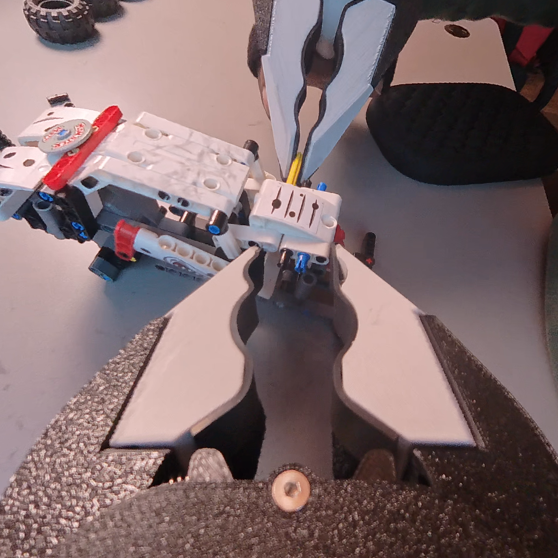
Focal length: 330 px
> So how much further back is the grey table at <164, 42> than pixel <482, 272>, then? A rough figure will do.
~12 cm.
> please estimate depth for the axle at <294, 164>
A rough figure will do.
~18 cm.
> What's the range from the camera to pixel <101, 251>? A rough figure will do.
~19 cm.
> Estimate the distance between the camera and pixel <270, 99>. A rough figure will do.
~18 cm.
> depth of pixel <386, 403>
A rough figure will do.
~7 cm.
